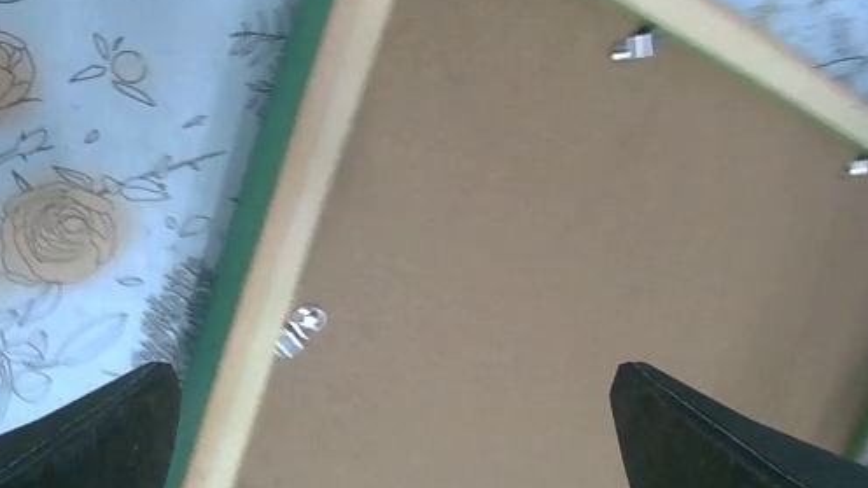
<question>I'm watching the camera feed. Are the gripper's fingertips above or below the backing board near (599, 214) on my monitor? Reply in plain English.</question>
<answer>The gripper's fingertips appear below the backing board near (599, 214) in the frame.</answer>
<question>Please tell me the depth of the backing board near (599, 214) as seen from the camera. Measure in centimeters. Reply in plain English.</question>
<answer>Approximately 27 cm.</answer>
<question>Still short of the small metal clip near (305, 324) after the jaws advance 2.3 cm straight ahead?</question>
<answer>Yep.</answer>
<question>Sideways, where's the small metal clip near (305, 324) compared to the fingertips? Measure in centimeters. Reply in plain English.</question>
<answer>For the small metal clip near (305, 324): 3 cm to the left.</answer>
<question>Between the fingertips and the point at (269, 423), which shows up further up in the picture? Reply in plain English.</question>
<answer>The fingertips are further up in the picture.</answer>
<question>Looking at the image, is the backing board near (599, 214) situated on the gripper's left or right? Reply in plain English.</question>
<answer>right</answer>
